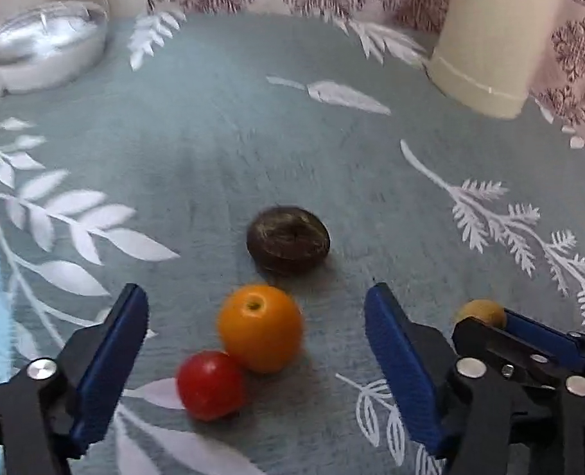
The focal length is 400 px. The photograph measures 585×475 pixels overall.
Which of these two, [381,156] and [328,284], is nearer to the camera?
[328,284]

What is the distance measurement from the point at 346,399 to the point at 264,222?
0.324 feet

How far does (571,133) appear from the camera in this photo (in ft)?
1.234

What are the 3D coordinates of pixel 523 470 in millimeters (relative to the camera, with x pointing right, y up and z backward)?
(118, -120, -148)

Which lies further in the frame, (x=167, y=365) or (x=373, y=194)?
(x=373, y=194)

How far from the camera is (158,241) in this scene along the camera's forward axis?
8.21 inches

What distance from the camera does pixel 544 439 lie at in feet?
0.221

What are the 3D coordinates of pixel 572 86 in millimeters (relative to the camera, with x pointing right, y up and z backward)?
(616, 297, -649)

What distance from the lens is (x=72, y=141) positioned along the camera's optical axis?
0.248m

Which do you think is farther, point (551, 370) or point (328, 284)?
point (328, 284)

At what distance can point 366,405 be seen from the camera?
16.9cm

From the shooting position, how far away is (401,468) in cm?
14.9

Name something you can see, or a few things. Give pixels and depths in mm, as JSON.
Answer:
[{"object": "bench", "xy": [232, 129], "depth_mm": 280}, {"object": "cherry tomato", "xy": [211, 384], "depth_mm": 145}, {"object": "wrinkled dark fruit", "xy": [288, 240], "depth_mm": 199}]

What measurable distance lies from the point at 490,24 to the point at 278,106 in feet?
0.773

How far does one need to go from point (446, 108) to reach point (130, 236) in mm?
315

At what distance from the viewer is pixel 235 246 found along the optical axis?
0.216m

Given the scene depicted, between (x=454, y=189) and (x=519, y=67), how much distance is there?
0.638ft

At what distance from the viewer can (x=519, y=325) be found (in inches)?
6.81
